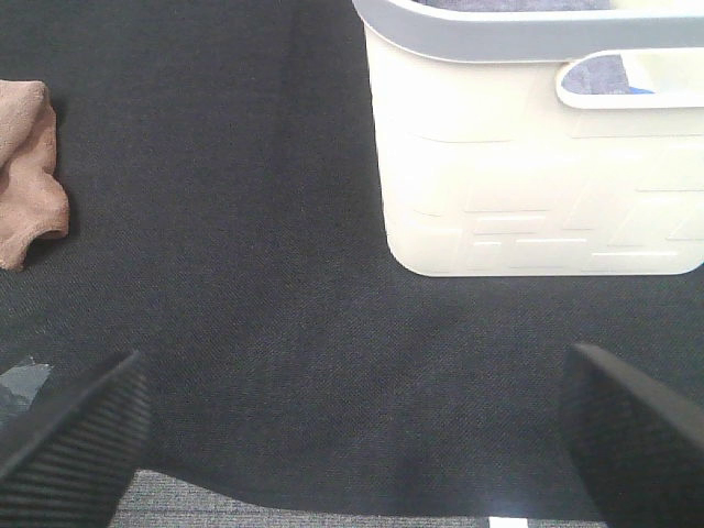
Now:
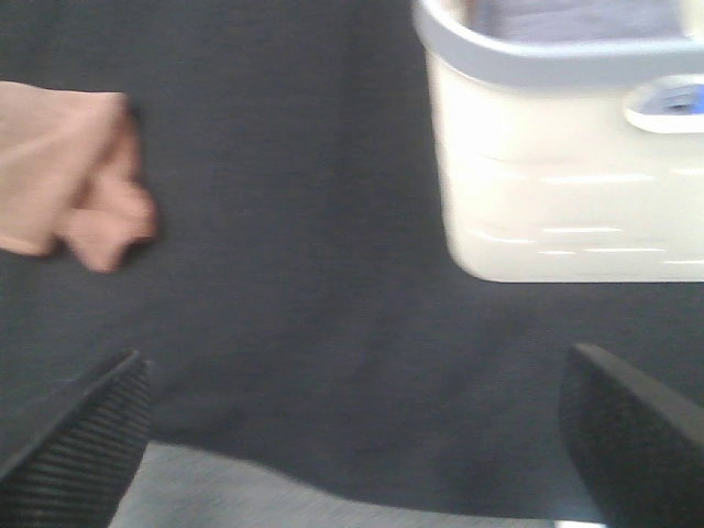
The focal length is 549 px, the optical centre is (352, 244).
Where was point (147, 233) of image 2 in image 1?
[58, 227]
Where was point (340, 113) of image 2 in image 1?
[276, 110]
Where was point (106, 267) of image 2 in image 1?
[10, 263]
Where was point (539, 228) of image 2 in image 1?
[470, 217]
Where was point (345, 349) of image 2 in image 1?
[273, 346]
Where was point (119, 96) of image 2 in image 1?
[42, 84]
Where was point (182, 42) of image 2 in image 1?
[112, 33]
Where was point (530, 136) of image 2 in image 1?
[458, 112]
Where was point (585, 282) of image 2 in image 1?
[517, 278]
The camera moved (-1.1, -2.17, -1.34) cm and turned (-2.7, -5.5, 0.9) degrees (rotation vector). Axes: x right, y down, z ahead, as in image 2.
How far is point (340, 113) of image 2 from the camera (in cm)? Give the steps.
In image 1: (276, 110)
Lens distortion: small
Corrected for the turn = (276, 110) rotated by (2.7, 5.5, -0.9) degrees = (326, 84)
Disparity in y = 84 - 113 = -29 px
Pixels from centre = 84 - 244 = -160 px
Depth = (focal length · move down - pixels from centre · move ahead) / disparity = (549 · (-2.17) - (-160) · (-1.34)) / (-29) = (-1191.33 - 214.4) / (-29) = -1405.73 / (-29) = 48.5 cm
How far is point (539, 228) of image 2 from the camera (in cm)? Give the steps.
In image 1: (470, 217)
Lens distortion: small
Corrected for the turn = (470, 217) rotated by (2.7, 5.5, -0.9) degrees = (526, 188)
Disparity in y = 188 - 228 = -40 px
Pixels from centre = 188 - 244 = -56 px
Depth = (focal length · move down - pixels from centre · move ahead) / disparity = (549 · (-2.17) - (-56) · (-1.34)) / (-40) = (-1191.33 - 75.04) / (-40) = -1266.37 / (-40) = 31.7 cm
